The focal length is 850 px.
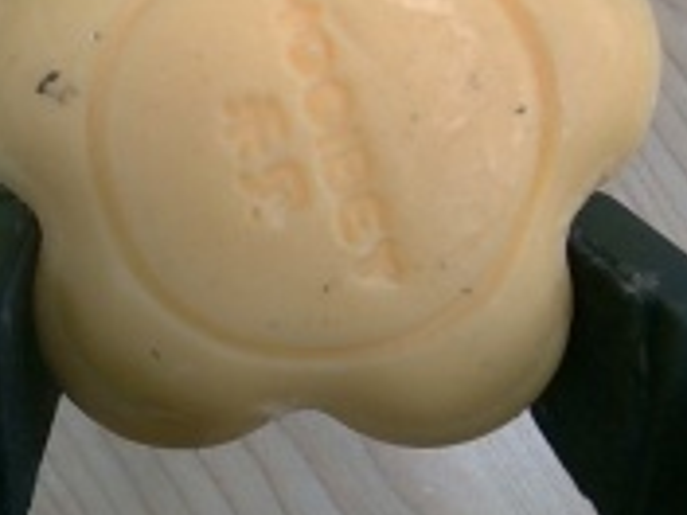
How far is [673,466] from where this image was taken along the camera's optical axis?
7.6 centimetres

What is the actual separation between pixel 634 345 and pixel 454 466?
11.5cm

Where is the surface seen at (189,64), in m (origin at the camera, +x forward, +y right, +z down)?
(0.059, -0.011, -0.014)

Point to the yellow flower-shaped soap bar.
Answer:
[310, 111]

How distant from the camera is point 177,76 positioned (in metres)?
0.060

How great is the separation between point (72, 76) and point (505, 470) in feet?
0.490

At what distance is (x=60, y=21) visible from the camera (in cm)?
6.0

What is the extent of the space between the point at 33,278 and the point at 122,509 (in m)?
0.109

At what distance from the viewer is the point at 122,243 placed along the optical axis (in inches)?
2.52

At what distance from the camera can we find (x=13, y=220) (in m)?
0.077

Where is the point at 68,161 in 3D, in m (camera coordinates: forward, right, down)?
(0.063, -0.021, -0.007)

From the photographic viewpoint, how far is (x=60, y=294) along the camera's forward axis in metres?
0.069

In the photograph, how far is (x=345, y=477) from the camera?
0.588ft

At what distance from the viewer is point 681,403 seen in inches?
2.91
